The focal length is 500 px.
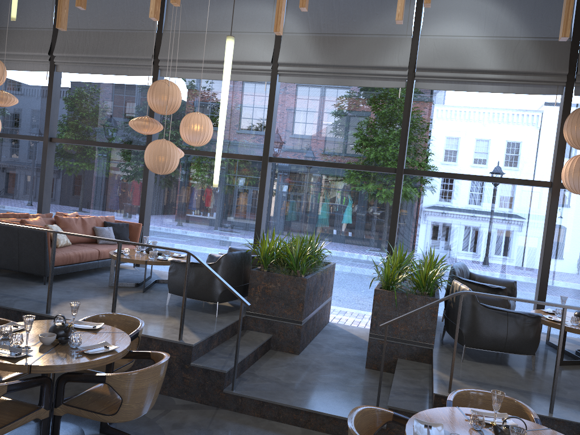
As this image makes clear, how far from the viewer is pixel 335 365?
5616 mm

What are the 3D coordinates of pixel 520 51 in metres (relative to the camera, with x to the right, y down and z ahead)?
(3.13, -2.25, 6.82)

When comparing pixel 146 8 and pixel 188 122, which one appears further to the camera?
pixel 146 8

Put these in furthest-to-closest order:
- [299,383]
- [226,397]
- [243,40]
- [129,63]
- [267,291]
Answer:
[129,63]
[243,40]
[267,291]
[299,383]
[226,397]

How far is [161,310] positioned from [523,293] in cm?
1275

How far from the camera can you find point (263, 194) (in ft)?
25.7

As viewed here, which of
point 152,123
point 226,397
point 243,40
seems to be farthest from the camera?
point 243,40

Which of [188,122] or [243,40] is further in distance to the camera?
[243,40]

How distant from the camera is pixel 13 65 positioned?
29.9ft

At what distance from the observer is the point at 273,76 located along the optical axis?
7765mm

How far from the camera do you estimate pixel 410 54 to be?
284 inches

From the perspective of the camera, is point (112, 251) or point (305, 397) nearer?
point (305, 397)

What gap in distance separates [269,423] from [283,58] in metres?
5.36

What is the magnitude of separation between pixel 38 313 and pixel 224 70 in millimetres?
3379

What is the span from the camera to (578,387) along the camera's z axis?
4.62 m

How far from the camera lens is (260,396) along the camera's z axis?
4534 millimetres

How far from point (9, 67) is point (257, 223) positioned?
5550 millimetres

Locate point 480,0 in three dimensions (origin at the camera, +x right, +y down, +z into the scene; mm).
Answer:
(2640, -3017, 6977)

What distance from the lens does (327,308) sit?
7272mm

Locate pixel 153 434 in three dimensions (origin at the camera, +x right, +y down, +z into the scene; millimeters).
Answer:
(-1084, 1729, 3997)

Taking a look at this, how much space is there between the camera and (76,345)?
3.59 metres

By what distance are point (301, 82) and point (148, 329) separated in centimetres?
447

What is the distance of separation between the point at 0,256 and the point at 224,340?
11.0 ft
